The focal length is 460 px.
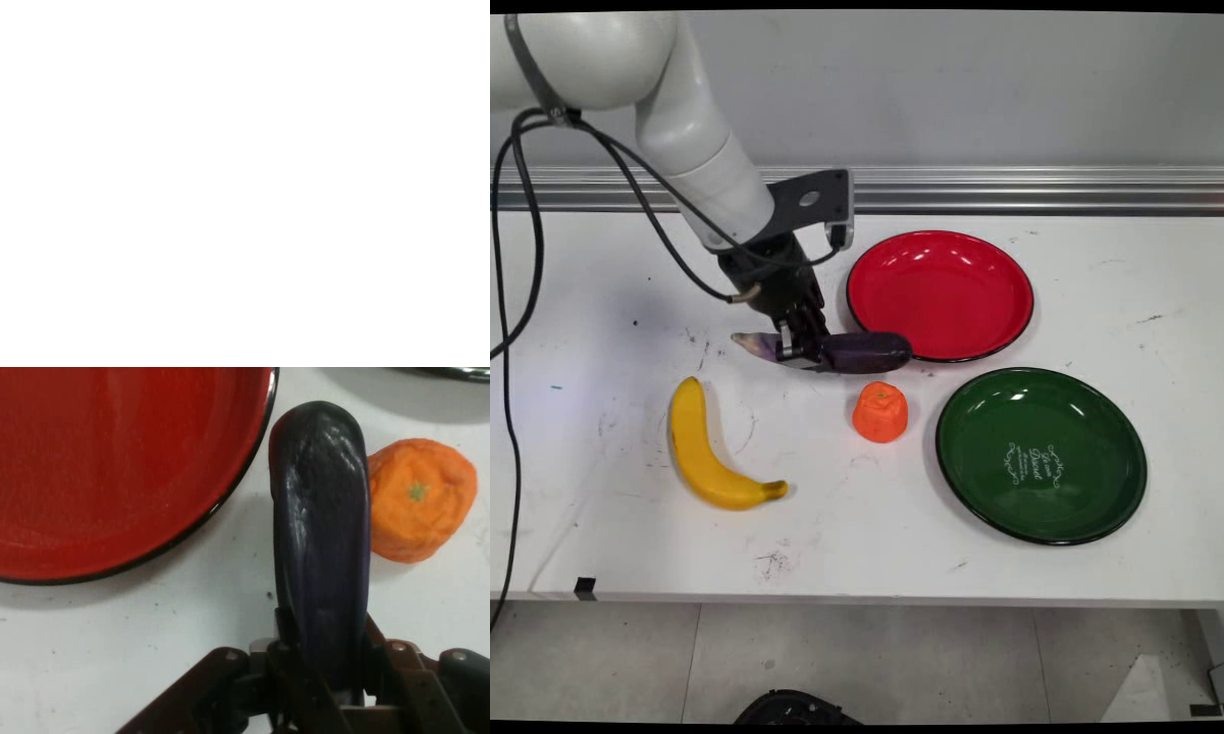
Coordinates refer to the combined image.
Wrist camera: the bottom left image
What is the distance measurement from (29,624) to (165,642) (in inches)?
3.10

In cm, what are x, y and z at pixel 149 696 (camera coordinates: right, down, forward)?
(-5.4, 8.3, 26.4)

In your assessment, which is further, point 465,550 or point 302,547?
point 465,550

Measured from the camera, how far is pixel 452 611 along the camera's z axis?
258 millimetres

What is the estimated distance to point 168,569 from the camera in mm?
266

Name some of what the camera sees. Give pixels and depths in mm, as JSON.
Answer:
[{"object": "eggplant", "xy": [322, 558], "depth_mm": 151}, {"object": "orange", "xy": [417, 497], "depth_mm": 208}, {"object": "red plate", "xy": [116, 466], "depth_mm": 265}]

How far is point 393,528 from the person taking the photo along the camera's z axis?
0.687 ft

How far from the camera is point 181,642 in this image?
0.264 m

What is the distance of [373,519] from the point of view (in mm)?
211

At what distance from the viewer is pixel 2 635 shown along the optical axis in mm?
268

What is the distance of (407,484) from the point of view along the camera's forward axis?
20.8cm

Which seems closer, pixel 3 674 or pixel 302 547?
pixel 302 547

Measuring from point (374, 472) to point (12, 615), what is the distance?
21.4cm

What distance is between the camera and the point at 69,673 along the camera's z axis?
26.6cm

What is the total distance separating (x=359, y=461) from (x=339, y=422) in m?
0.014

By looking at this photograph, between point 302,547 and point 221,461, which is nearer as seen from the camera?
point 302,547

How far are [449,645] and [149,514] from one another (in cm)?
18.1

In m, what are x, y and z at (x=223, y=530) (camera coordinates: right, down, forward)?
(-0.012, -0.011, 0.265)
